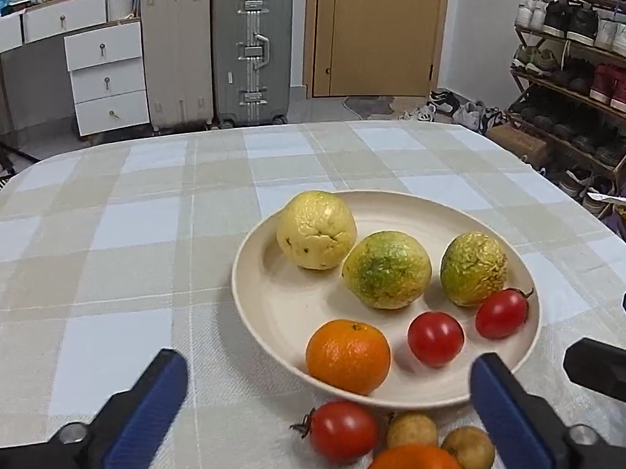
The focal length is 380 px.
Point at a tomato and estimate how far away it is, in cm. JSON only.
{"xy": [436, 336], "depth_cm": 19.1}
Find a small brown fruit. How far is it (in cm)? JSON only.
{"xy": [470, 445], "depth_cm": 14.2}
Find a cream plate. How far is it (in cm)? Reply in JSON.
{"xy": [284, 302], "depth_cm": 23.8}
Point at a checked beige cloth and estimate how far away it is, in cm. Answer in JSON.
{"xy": [101, 260], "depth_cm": 26.2}
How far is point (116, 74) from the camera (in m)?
1.329
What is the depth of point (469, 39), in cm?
206.5
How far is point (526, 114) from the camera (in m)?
1.504
